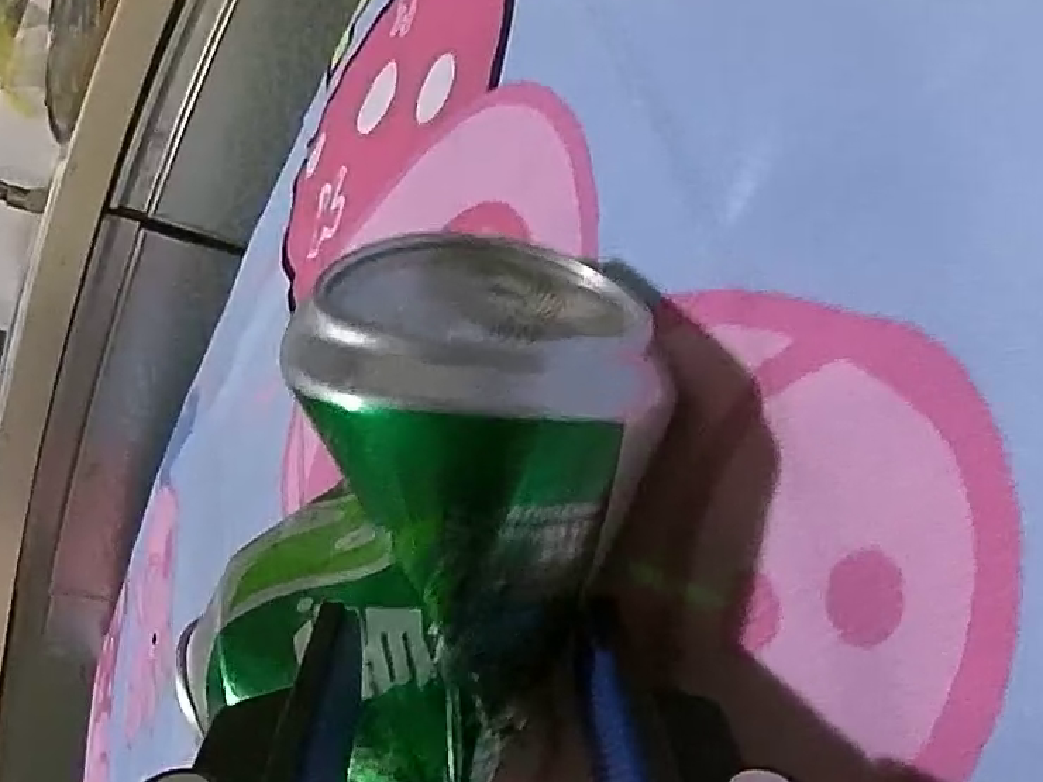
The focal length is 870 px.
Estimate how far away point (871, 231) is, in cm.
10.2
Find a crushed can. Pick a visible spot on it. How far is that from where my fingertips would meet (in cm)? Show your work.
Where the fingertips would meet: pixel (462, 659), depth ≈ 12.9 cm
Crushed can: pixel (453, 514), depth ≈ 10.5 cm
Ahead = object depth − fingertip depth = 10.5 − 12.9 = -2.4 cm
Right of the fingertips ≈ -0.1 cm
Down from the fingertips ≈ -2.5 cm
Straight-line distance = √(ahead² + right² + down²) = √((-2.4)² + (-0.1)² + (-2.5)²) = 3.5 cm
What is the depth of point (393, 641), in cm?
12.3
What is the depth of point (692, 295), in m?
0.132
